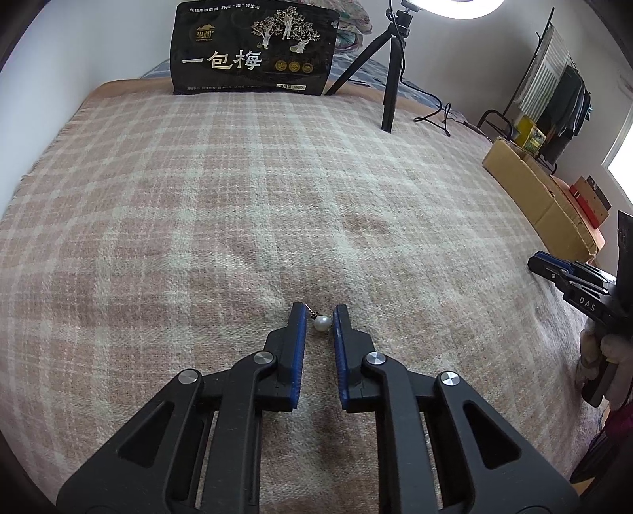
How far off is point <444, 280> from whoever took this picture? A rough figure will do. Tell me briefly.
Point <444, 280> is at a depth of 157 mm.
What's the depth of point <391, 59> in this frame? A rough figure will do. Tell me briefly.
The depth of point <391, 59> is 261 mm.
Point <266, 284>: more than 200 mm from the lens or not? (yes/no)
No.
Point <429, 194> closer than point <286, 291>? (yes/no)
No.
Give the depth of point <256, 327> relative to the camera. A rough figure will do. Tell me briefly.
Measured from the camera, point <256, 327> is 109 mm away.
Estimate depth: point <281, 383>. A rough figure will do. Tell me briefly.
Point <281, 383> is at a depth of 67 mm.
